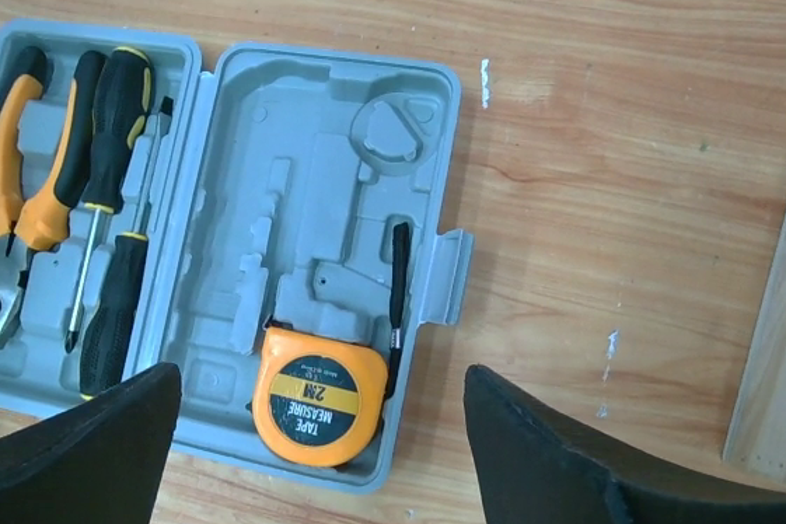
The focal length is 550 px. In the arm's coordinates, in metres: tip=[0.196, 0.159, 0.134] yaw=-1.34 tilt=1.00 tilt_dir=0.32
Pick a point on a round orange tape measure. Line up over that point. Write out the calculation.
Round orange tape measure: at (317, 400)
Where the gripper would land: (358, 378)
Error right in the picture: about -0.019 m
Error up in the picture: about -0.010 m
Picture right, in the arm's axes = (cos(yaw), sin(yaw)) = (cos(-1.34), sin(-1.34)) = (0.229, -0.973)
Picture up, in the arm's axes = (-sin(yaw), cos(yaw)) = (0.973, 0.229)
Move = error right * picture right + error up * picture up = -0.019 * (0.229, -0.973) + (-0.010) * (0.973, 0.229) = (-0.014, 0.016) m
New position = tip + move = (0.196, 0.159) + (-0.014, 0.016) = (0.182, 0.175) m
Distance to move = sqrt((-0.014)^2 + 0.016^2) = 0.021 m
Lined up before moving (within 0.02 m)? 0.021 >= 0.02, so no
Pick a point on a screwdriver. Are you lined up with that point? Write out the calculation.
Screwdriver: at (125, 84)
Where the gripper would land: (358, 378)
Error right in the picture: about -0.118 m
Error up in the picture: about 0.147 m
Picture right, in the arm's axes = (cos(yaw), sin(yaw)) = (cos(-1.34), sin(-1.34)) = (0.229, -0.973)
Picture up, in the arm's axes = (-sin(yaw), cos(yaw)) = (0.973, 0.229)
Move = error right * picture right + error up * picture up = -0.118 * (0.229, -0.973) + 0.147 * (0.973, 0.229) = (0.116, 0.148) m
New position = tip + move = (0.196, 0.159) + (0.116, 0.148) = (0.312, 0.307) m
Distance to move = sqrt(0.116^2 + 0.148^2) = 0.188 m
Lined up (within 0.02 m)? 0.188 >= 0.02, so no
